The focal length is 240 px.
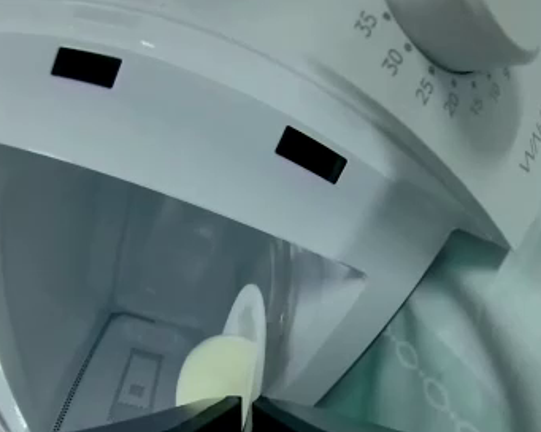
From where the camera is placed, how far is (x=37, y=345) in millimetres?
152

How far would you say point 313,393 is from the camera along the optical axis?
118 millimetres

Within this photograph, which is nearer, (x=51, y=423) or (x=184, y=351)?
(x=51, y=423)

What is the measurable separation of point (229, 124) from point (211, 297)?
347 mm

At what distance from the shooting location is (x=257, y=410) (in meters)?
0.076

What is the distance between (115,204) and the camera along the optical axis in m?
0.278

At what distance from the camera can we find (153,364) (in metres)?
0.294

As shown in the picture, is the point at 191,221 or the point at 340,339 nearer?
the point at 340,339

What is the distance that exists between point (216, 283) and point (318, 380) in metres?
0.279

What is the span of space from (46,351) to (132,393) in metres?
0.132

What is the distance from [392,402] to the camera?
0.329 ft

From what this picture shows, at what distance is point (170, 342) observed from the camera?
33.7cm

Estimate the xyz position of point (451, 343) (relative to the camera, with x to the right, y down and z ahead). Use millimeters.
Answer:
(100, 62, 101)

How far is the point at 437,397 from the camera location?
90mm

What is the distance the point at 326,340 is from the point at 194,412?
7.0cm

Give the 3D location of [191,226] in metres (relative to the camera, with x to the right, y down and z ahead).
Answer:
(-0.115, 0.012, 0.341)

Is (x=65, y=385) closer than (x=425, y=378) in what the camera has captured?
No

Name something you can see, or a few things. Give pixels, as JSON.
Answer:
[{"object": "microwave", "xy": [227, 46]}]
